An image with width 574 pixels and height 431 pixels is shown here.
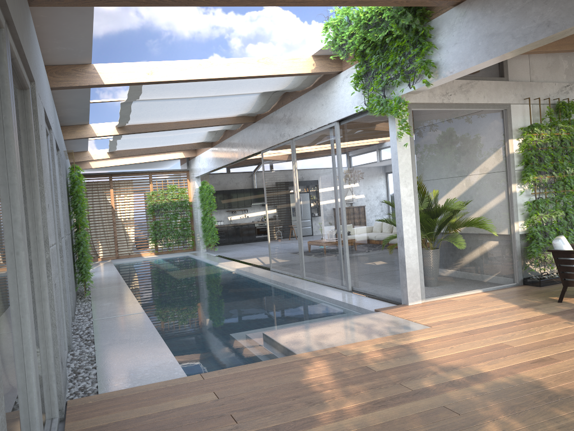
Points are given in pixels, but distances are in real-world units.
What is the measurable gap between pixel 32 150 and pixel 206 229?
1413 cm

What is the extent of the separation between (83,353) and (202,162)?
11.8m

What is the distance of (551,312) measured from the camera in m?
5.59

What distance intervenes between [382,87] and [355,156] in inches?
59.7

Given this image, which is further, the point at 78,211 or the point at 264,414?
the point at 78,211

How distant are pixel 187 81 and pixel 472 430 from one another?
5532 mm

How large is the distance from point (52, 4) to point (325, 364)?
3.68 metres

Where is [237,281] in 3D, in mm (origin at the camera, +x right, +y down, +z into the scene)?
(-1048, 1392, 10504)

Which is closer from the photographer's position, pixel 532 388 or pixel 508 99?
pixel 532 388

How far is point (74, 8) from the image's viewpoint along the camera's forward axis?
4590 millimetres

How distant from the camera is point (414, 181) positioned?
6588 millimetres

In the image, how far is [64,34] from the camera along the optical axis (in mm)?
5192

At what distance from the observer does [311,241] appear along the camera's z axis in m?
9.18

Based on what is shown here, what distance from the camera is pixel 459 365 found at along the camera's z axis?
162 inches

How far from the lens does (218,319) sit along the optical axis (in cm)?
700

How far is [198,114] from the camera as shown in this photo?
10022 millimetres

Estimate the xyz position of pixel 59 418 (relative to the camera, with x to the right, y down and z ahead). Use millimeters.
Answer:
(-1668, 1487, 3639)

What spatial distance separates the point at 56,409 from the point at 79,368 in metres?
1.35

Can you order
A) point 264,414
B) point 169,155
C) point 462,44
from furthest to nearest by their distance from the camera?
point 169,155 > point 462,44 > point 264,414

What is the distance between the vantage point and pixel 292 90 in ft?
30.1

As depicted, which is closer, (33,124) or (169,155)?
(33,124)

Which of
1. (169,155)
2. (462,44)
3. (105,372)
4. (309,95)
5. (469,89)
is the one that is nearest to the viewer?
(105,372)

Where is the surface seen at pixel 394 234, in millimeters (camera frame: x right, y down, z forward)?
(1486, 266, 6844)
